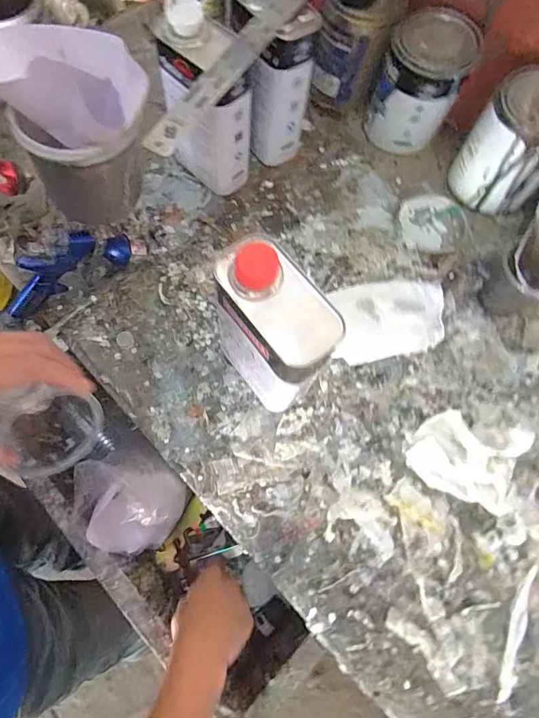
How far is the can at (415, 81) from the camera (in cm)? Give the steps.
Edge pixels: (456, 10), (377, 149)
Physical span ≈ 21.6 cm
Apparent span = √((456 - 377)² + (149 - 10)²) = 160 px
Focal length ≈ 420 px
Distance from the camera = focal length × physical span / apparent span = 420 × 21.6 / 160 = 56.7 cm
